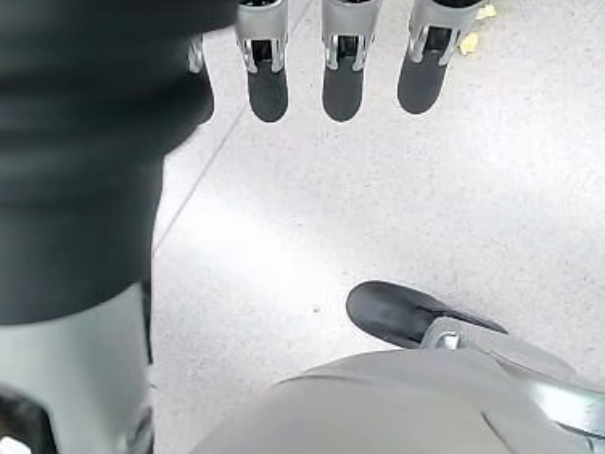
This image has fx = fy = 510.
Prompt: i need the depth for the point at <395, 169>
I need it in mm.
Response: 624 millimeters

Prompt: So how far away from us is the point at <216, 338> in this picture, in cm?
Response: 64.7 centimeters

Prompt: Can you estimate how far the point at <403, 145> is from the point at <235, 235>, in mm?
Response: 239 millimeters

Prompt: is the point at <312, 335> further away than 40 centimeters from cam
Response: yes

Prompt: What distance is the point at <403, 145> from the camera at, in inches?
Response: 24.6 inches

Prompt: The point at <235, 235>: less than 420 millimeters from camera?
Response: no

